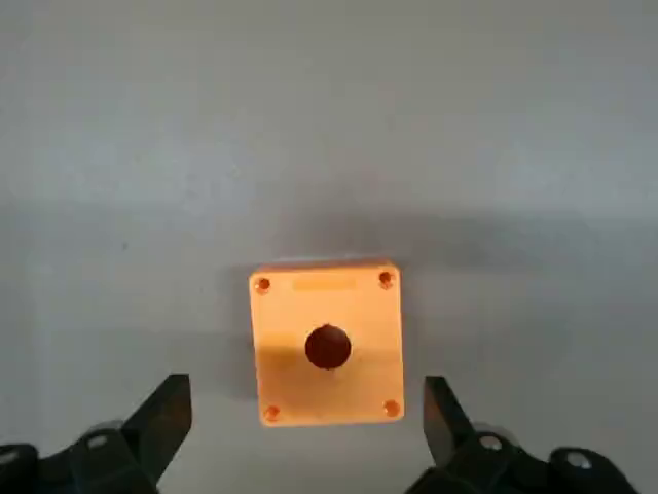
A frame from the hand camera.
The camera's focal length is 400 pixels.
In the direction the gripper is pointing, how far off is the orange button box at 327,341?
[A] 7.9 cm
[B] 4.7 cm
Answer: B
